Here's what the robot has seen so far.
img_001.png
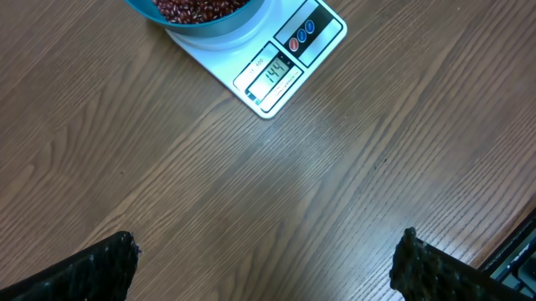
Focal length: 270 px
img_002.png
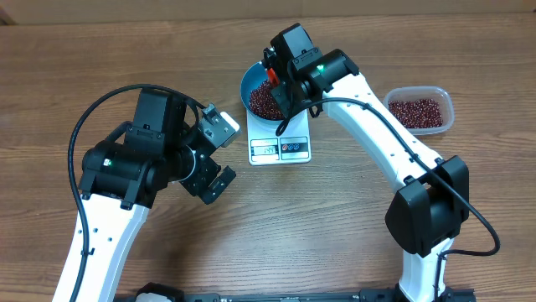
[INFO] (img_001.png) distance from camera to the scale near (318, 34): 32.2 cm
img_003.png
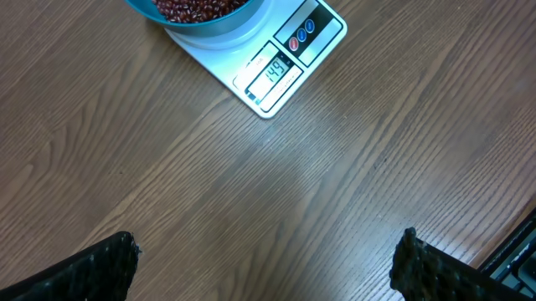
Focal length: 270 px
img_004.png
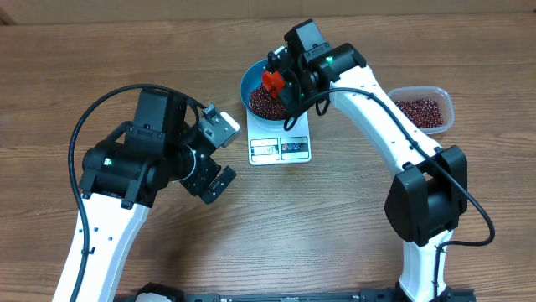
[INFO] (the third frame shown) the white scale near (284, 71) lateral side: right
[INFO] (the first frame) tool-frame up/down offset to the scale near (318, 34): up: 5.6 cm
